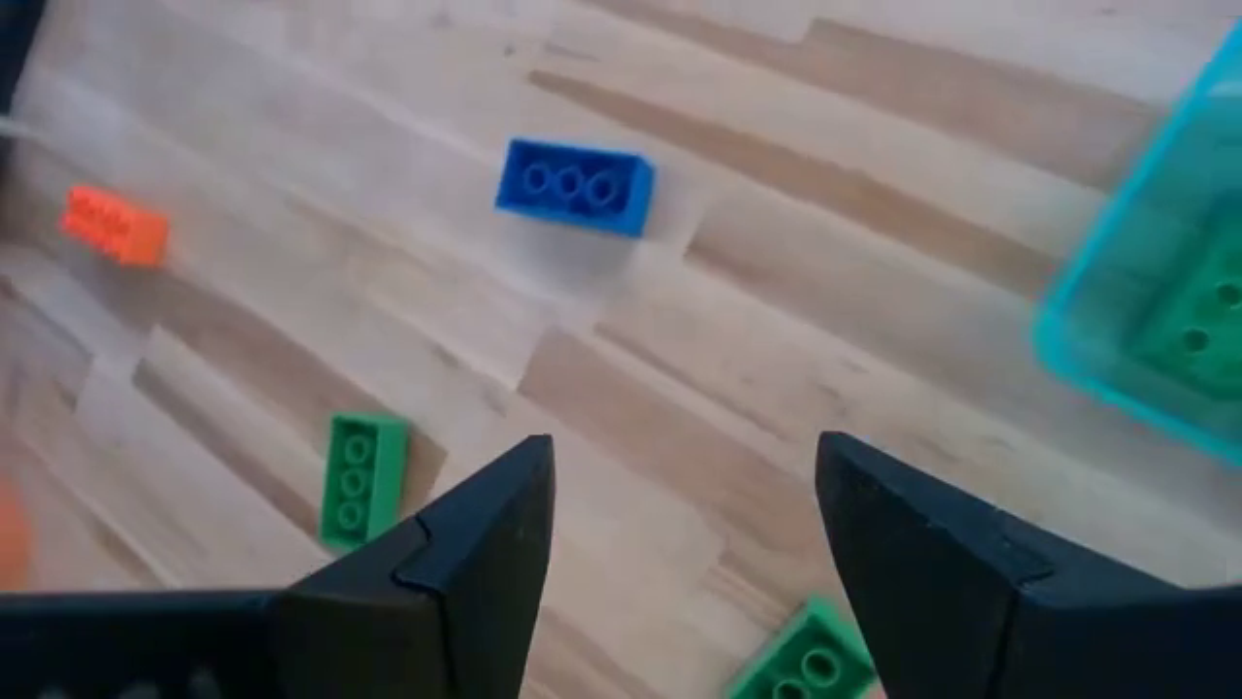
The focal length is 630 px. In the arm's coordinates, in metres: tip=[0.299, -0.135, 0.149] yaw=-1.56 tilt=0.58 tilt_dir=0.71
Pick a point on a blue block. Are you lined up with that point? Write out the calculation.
Blue block: pixel (575, 185)
Where the gripper would land: (810, 425)
Gap right in the image ≈ -0.096 m
Gap up in the image ≈ 0.104 m
Image right, in the arm's axes = (cos(yaw), sin(yaw)) = (cos(-1.56), sin(-1.56)) = (0.011, -1.000)
Image up, in the arm's axes = (-sin(yaw), cos(yaw)) = (1.000, 0.011)
Move = gap right * image right + gap up * image up = -0.096 * (0.011, -1.000) + 0.104 * (1.000, 0.011) = (0.103, 0.097) m
Goal = tip + move = (0.299, -0.135) + (0.103, 0.097) = (0.402, -0.038) m
Distance to move = sqrt(0.103^2 + 0.097^2) = 0.141 m
Lined up (within 0.02 m)? 0.141 >= 0.02, so no
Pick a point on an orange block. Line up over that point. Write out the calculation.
Orange block: pixel (123, 230)
Where the gripper would land: (810, 425)
Gap right in the image ≈ -0.395 m
Gap up in the image ≈ 0.110 m
Image right, in the arm's axes = (cos(yaw), sin(yaw)) = (cos(-1.56), sin(-1.56)) = (0.011, -1.000)
Image up, in the arm's axes = (-sin(yaw), cos(yaw)) = (1.000, 0.011)
Move = gap right * image right + gap up * image up = -0.395 * (0.011, -1.000) + 0.110 * (1.000, 0.011) = (0.106, 0.396) m
Goal = tip + move = (0.299, -0.135) + (0.106, 0.396) = (0.405, 0.261) m
Distance to move = sqrt(0.106^2 + 0.396^2) = 0.410 m
Already lined up (within 0.02 m)? 0.410 >= 0.02, so no
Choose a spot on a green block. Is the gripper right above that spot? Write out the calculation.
Green block: pixel (359, 513)
Where the gripper would land: (810, 425)
Gap right in the image ≈ -0.209 m
Gap up in the image ≈ -0.046 m
Image right, in the arm's axes = (cos(yaw), sin(yaw)) = (cos(-1.56), sin(-1.56)) = (0.011, -1.000)
Image up, in the arm's axes = (-sin(yaw), cos(yaw)) = (1.000, 0.011)
Move = gap right * image right + gap up * image up = -0.209 * (0.011, -1.000) + (-0.046) * (1.000, 0.011) = (-0.048, 0.208) m
Goal = tip + move = (0.299, -0.135) + (-0.048, 0.208) = (0.251, 0.073) m
Distance to move = sqrt((-0.048)^2 + 0.208^2) = 0.213 m
Lined up (within 0.02 m)? 0.213 >= 0.02, so no
